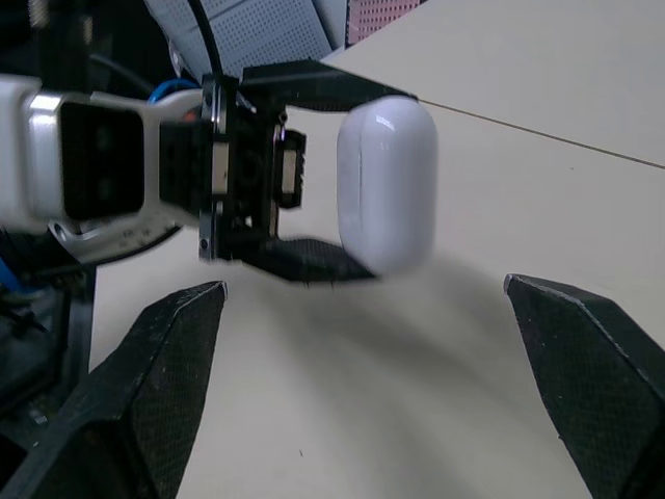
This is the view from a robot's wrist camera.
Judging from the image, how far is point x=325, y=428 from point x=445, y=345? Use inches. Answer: approximately 2.7 in
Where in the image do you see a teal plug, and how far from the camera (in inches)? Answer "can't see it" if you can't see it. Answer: can't see it
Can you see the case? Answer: yes
